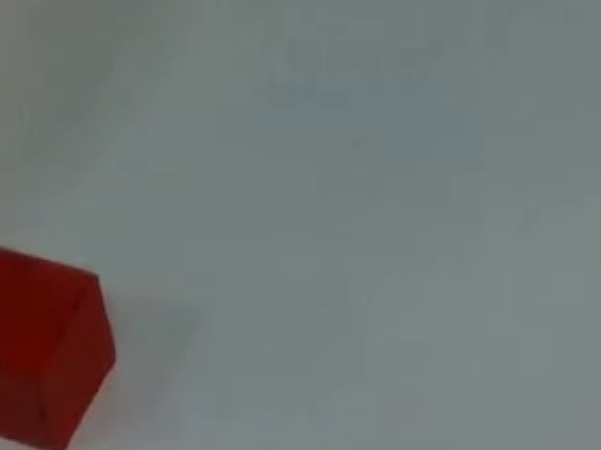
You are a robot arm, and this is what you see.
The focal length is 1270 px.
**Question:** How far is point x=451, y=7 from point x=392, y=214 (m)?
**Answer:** 0.143

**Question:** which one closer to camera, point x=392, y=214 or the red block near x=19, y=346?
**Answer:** red block near x=19, y=346

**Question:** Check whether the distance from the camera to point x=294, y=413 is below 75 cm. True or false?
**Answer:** true

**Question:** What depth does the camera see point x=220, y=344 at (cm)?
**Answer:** 47.9

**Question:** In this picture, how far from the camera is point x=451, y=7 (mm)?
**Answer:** 620

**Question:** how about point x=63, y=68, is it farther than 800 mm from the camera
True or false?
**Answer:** false

